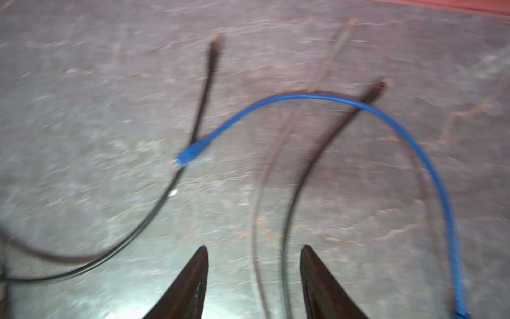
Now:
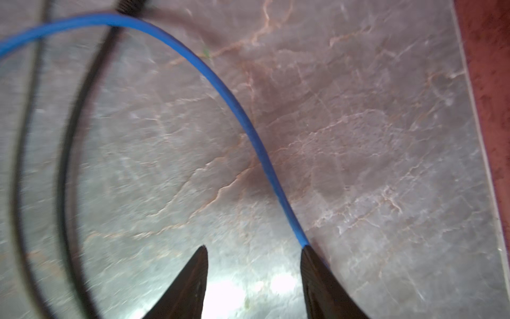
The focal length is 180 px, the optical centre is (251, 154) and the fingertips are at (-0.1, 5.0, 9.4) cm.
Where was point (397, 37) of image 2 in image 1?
out of view
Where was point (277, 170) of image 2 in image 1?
[436, 234]
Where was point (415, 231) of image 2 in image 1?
out of view
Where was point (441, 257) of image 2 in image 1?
out of view
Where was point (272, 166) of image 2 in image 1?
[433, 230]
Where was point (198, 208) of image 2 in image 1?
[375, 237]
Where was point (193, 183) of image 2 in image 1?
[376, 218]
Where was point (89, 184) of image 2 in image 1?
[308, 190]
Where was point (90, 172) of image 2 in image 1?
[311, 183]
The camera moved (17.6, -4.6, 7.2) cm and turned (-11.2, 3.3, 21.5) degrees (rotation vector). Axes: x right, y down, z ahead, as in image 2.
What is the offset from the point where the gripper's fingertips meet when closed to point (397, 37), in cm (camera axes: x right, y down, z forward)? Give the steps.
In image 1: out of view, so can't triangulate
Depth by eye ~ 13.9 cm
Right of the camera ~ 11.3 cm
Down from the camera ~ -8.5 cm
From the fingertips = (right, down, depth) - fingertips = (11.3, -8.5, 13.9) - (-0.1, 5.0, 9.4) = (11.4, -13.5, 4.5) cm
Between the fingers? no
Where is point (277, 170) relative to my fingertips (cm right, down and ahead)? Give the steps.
In image 1: (436, 234)
Lens distortion: small
Without the rotation = (436, 234) rotated by (11.2, -3.3, -21.5) degrees = (420, 129)
Disparity in x = 420 - 277 = 143 px
Pixels from centre = 420 - 251 = 169 px
Depth = (focal length * move right - pixels from centre * move ahead) / disparity = (180 * 17.6 - 169 * 7.2) / 143 = (3168 - 1216.8) / 143 = 1951.2 / 143 = 13.6 cm
Right of the camera = (x - centre x) * depth / focal length = (277 - 251) * 13.6 / 180 = 2.0 cm
Down from the camera = (y - centre y) * depth / focal length = (170 - 154) * 13.6 / 180 = 1.2 cm
From the fingertips = (right, down, depth) - fingertips = (2.0, 1.2, 13.6) - (-0.1, 5.0, 9.4) = (2.1, -3.8, 4.2) cm
Between the fingers? no
